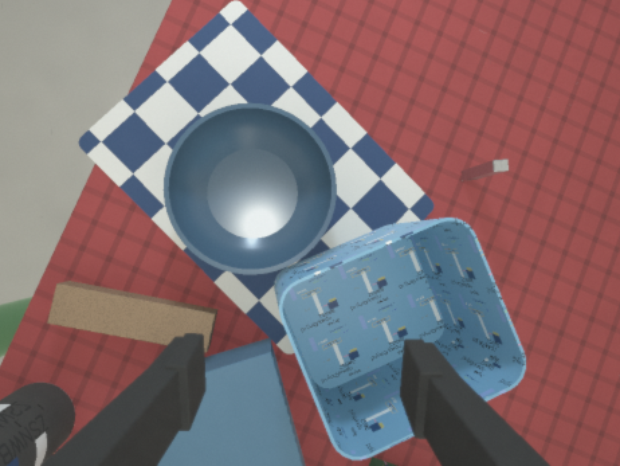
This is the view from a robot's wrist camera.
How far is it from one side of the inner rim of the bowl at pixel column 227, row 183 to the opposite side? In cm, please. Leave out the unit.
14.5

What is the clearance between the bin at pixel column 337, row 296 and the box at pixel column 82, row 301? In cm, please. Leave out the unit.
5.8

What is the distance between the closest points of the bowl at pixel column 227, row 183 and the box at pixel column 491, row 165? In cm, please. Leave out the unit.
14.4

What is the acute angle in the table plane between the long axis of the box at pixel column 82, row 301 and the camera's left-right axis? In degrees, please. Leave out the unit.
12

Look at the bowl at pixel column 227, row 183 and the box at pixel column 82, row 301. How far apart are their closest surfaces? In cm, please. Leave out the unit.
4.6

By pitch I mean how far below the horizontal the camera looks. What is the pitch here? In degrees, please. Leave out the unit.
83

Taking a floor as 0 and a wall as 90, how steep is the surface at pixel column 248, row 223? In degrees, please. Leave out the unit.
0

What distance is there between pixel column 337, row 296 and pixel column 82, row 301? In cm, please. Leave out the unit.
23.8

